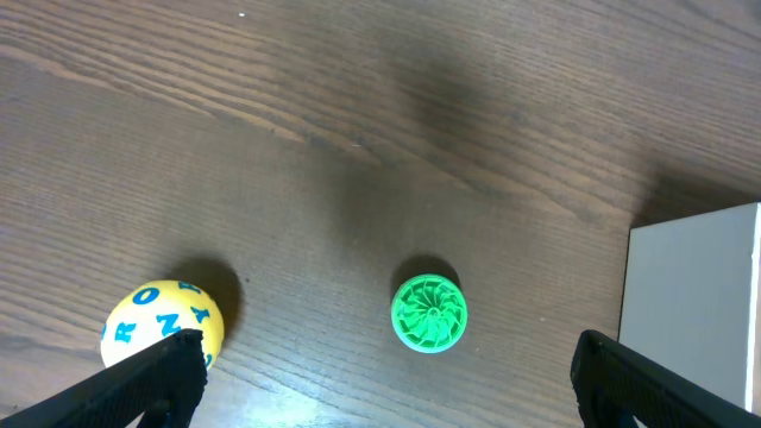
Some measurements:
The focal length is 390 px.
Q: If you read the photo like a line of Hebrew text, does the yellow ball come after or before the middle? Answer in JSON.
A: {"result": "after"}
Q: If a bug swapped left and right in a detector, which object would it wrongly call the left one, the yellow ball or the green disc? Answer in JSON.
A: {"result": "the green disc"}
